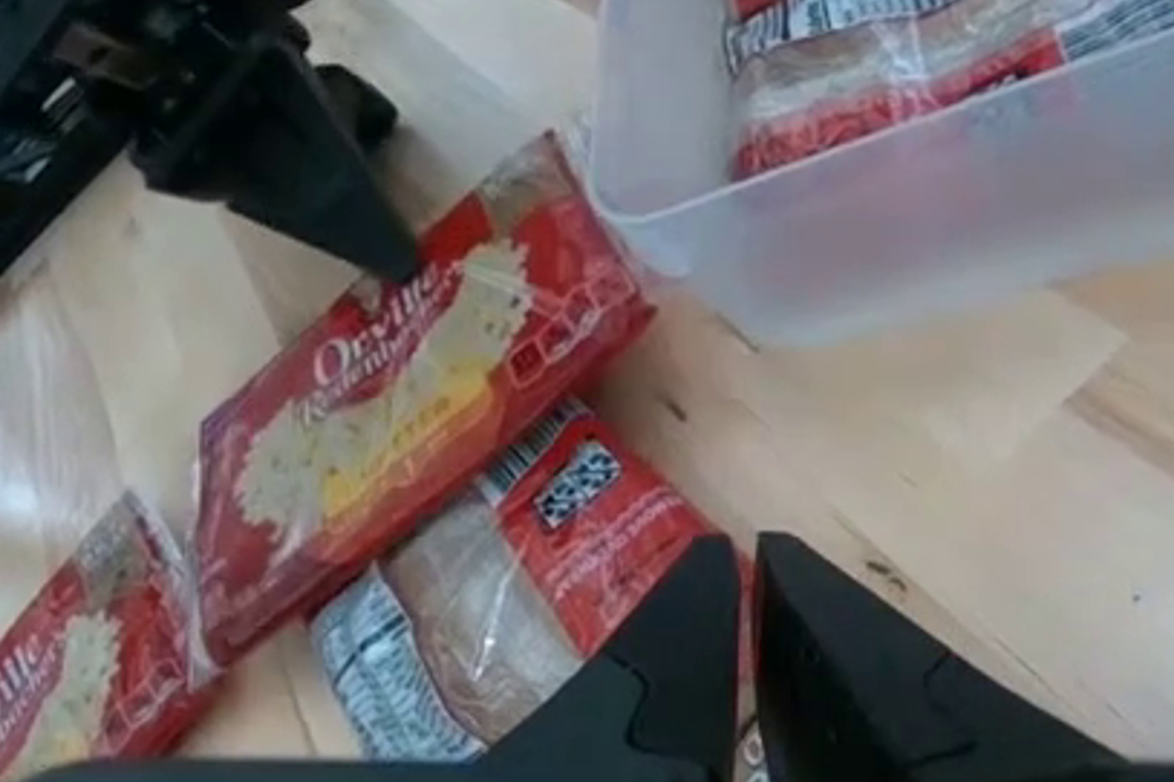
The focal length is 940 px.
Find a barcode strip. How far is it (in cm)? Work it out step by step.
Position in the image: (503, 477)
Edge pixels: (484, 496), (578, 402)
Apparent size = √((578 − 484)² + (496 − 402)²) = 133 px
Real size ≈ 3.5 cm
Depth = focal length × real size ÷ apparent size = 940 × 3.5 ÷ 133 = 24.7 cm
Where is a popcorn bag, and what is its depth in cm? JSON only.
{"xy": [462, 630], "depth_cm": 23.0}
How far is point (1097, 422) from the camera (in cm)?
19.4
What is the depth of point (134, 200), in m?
0.51
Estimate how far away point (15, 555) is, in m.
0.39
